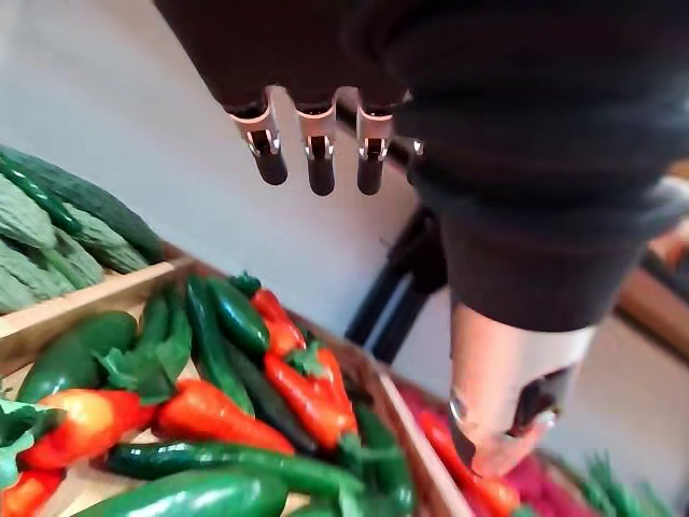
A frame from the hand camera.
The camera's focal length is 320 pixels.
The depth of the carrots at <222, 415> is 27.6 centimetres.
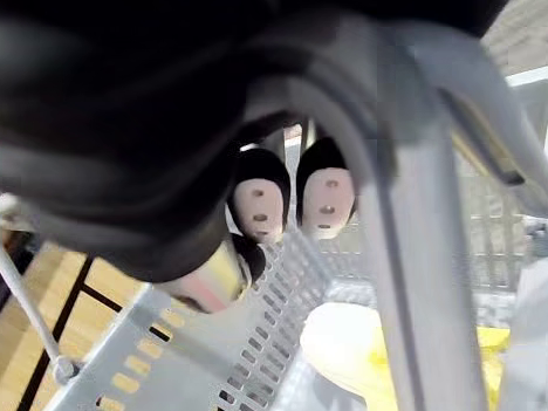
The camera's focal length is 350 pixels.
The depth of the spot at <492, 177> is 9.2 centimetres.
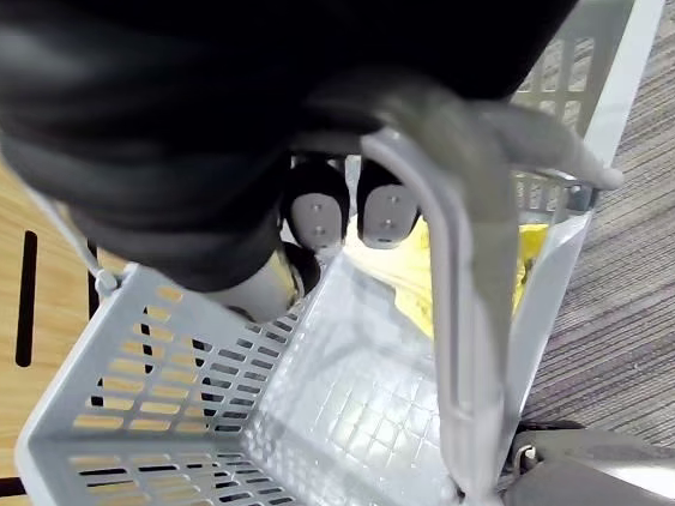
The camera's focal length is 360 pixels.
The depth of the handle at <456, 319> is 6.6 centimetres.
